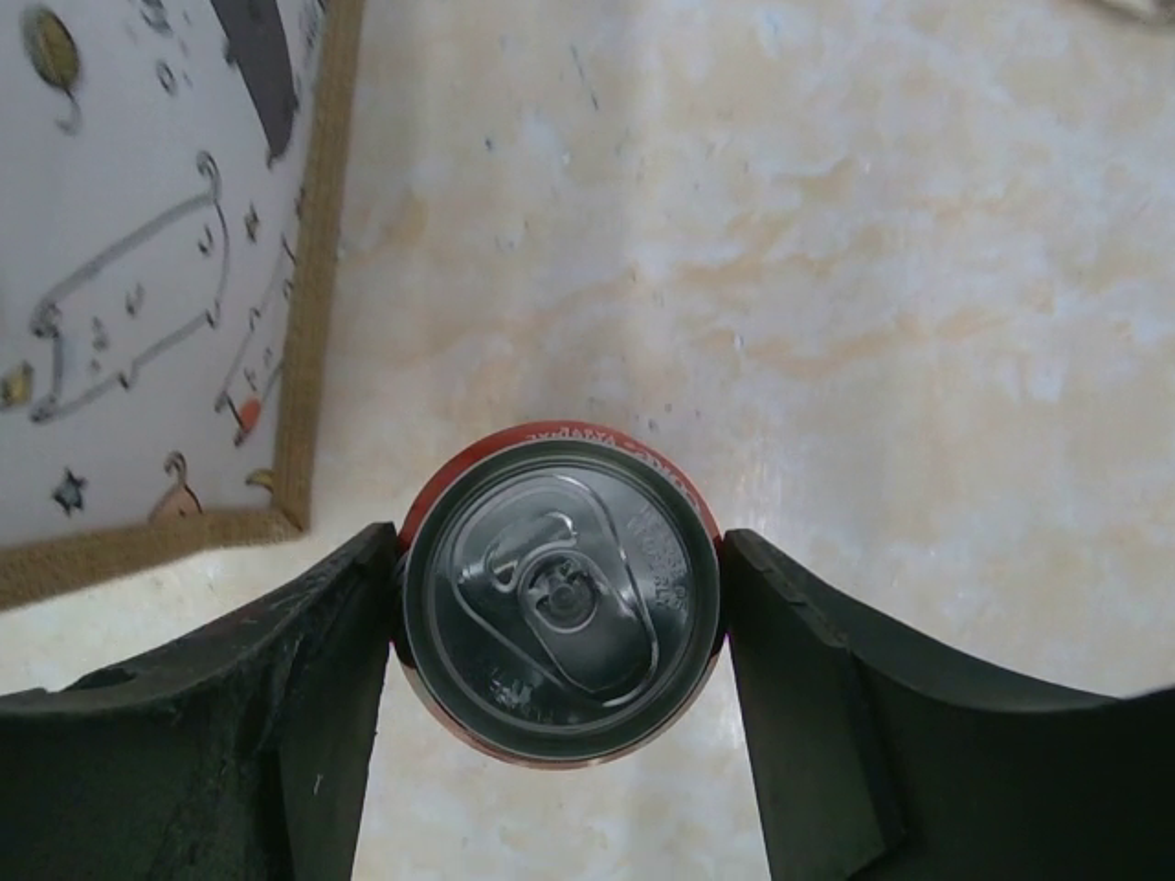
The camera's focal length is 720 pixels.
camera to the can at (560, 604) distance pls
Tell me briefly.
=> Somewhere near 0.13 m.
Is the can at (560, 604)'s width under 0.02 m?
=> No
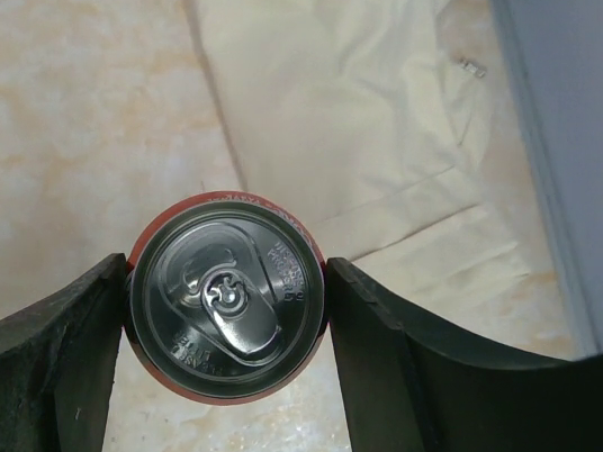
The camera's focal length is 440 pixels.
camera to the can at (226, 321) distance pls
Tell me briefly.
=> Somewhere near 0.12 m.
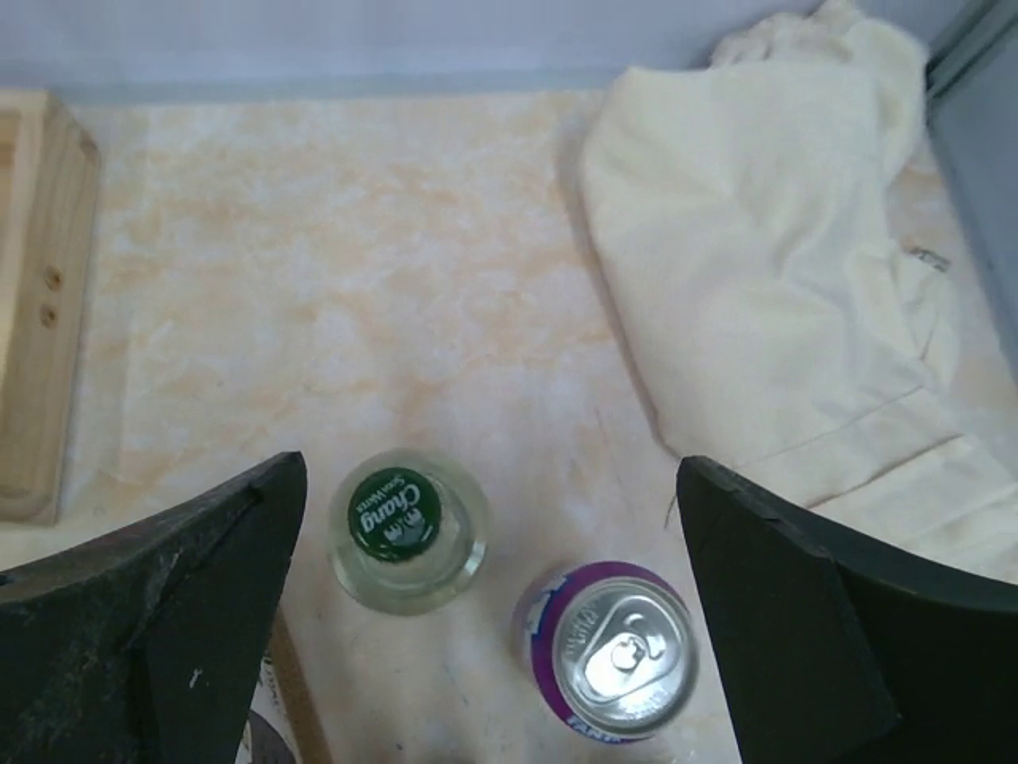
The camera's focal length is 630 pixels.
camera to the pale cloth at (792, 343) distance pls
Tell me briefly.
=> Somewhere near 0.35 m.
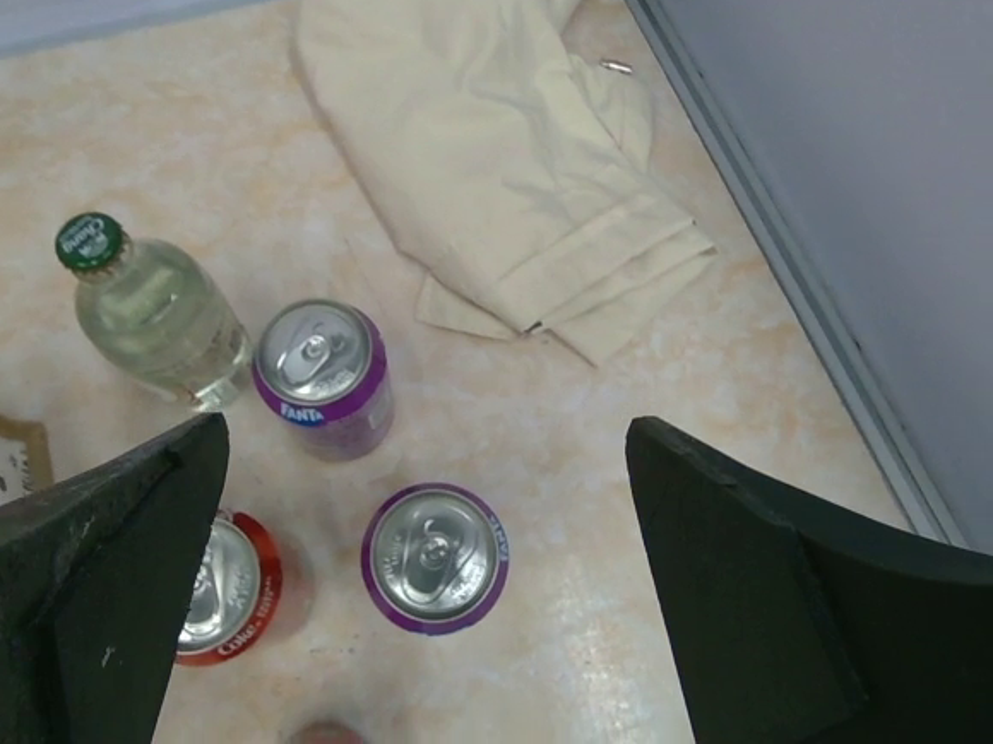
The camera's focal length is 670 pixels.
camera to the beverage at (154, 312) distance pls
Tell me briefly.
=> Somewhere near 0.31 m.
